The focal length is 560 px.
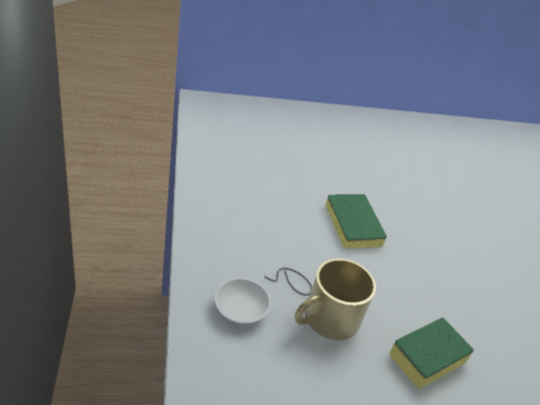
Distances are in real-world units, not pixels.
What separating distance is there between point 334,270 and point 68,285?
0.974 meters

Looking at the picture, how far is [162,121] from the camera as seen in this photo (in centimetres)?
242.5

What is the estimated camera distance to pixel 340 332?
0.788m

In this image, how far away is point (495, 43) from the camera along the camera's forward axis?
49.44 inches

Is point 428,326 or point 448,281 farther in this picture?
point 448,281

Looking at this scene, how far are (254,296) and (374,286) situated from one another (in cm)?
17.7

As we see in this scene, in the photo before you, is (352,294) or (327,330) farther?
(352,294)

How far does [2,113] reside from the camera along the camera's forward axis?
0.839m

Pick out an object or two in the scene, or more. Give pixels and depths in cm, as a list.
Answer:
- bowl (243, 301): 82.0 cm
- mug (331, 310): 76.3 cm
- sponge (431, 352): 76.9 cm

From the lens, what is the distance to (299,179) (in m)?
1.073

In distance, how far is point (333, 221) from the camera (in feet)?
3.233

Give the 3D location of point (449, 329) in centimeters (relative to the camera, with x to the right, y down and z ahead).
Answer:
(25.9, 18.4, 80.6)

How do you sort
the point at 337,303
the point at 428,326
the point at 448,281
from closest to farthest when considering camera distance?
the point at 337,303
the point at 428,326
the point at 448,281

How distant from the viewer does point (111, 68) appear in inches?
106.37

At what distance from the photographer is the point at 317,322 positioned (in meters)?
0.792

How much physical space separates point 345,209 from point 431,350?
0.987ft

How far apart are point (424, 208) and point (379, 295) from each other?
263 millimetres

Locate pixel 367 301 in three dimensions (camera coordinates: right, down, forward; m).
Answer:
(0.133, 0.134, 0.758)
